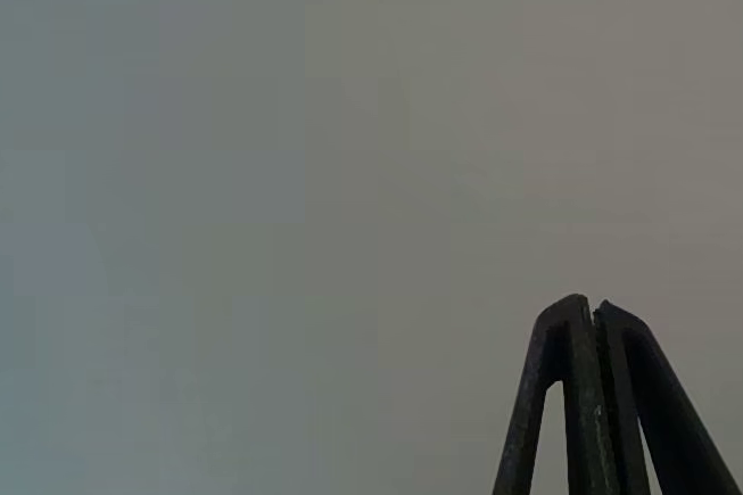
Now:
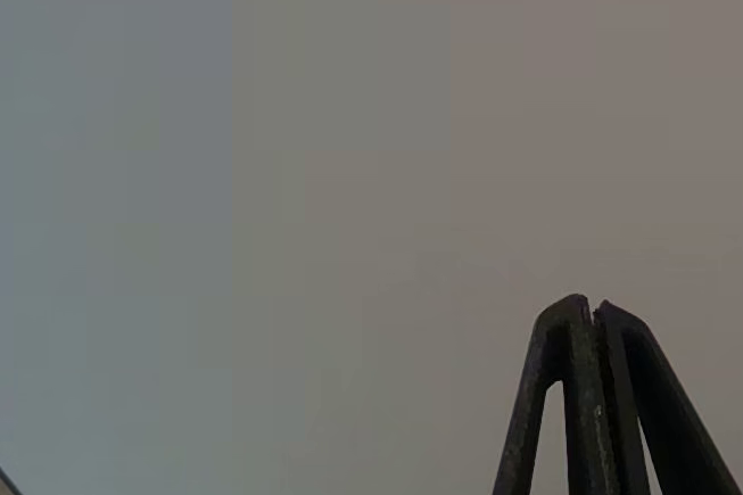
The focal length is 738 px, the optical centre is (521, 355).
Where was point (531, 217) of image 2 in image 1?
[479, 232]
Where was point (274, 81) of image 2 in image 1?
[177, 128]
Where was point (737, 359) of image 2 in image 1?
[710, 340]
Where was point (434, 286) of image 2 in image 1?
[386, 310]
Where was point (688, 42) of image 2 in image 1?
[624, 37]
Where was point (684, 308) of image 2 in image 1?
[650, 300]
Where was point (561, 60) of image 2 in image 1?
[488, 71]
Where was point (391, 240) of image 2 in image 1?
[334, 271]
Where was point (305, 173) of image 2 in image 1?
[229, 217]
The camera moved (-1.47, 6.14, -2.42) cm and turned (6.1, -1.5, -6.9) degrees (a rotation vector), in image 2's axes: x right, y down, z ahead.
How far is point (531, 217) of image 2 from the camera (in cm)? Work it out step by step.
Match in image 1: (479, 232)
Lens distortion: small
Without the rotation = (479, 232) rotated by (-6.1, 1.5, 6.9) degrees = (509, 309)
Disparity in y = 309 − 217 = 92 px
Pixels from centre = 309 − 355 = -46 px
Depth = (focal length × move down − pixels from centre × move ahead) / disparity = (738 × 6.14 − (-46) × (-2.42)) / 92 = (4531.32 − 111.32) / 92 = 4420 / 92 = 48.0 cm
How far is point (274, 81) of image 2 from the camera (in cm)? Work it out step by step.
Match in image 1: (177, 128)
Lens distortion: small
Without the rotation = (177, 128) rotated by (-6.1, 1.5, 6.9) degrees = (234, 177)
Disparity in y = 177 − 81 = 96 px
Pixels from centre = 177 − 355 = -178 px
Depth = (focal length × move down − pixels from centre × move ahead) / disparity = (738 × 6.14 − (-178) × (-2.42)) / 96 = (4531.32 − 430.76) / 96 = 4100.56 / 96 = 42.7 cm
